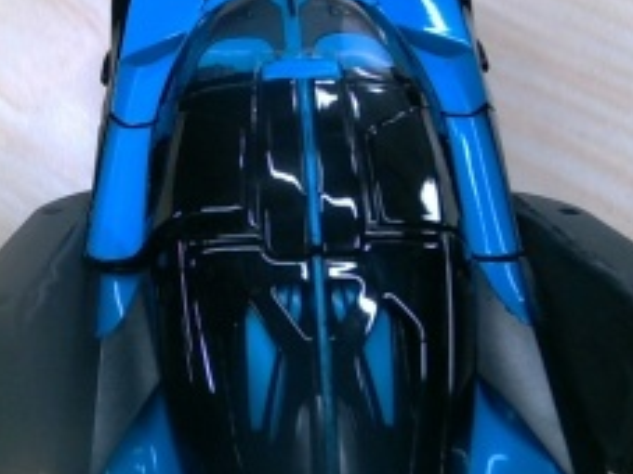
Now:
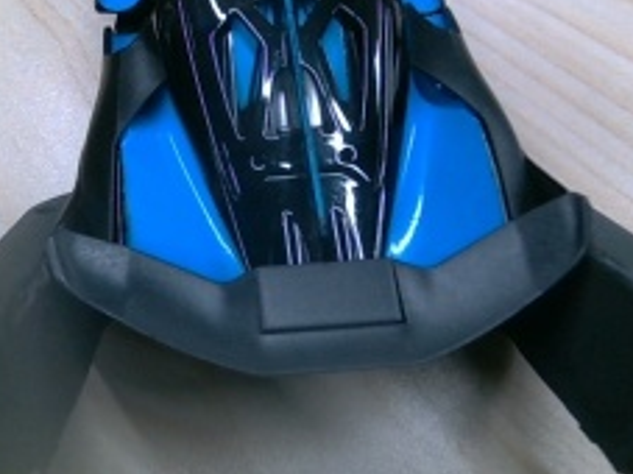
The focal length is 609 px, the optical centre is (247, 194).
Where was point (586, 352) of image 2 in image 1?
on the gripper
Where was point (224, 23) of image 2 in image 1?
moved
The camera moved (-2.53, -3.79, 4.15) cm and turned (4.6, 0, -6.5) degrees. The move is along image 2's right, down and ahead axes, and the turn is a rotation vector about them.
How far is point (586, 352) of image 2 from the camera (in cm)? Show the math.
Match in image 1: it moves with the camera, so can't triangulate
Depth by eye ≈ 7.2 cm
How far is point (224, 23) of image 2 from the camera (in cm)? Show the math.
Match in image 1: it moved, so can't triangulate
Depth by eye ≈ 8.1 cm
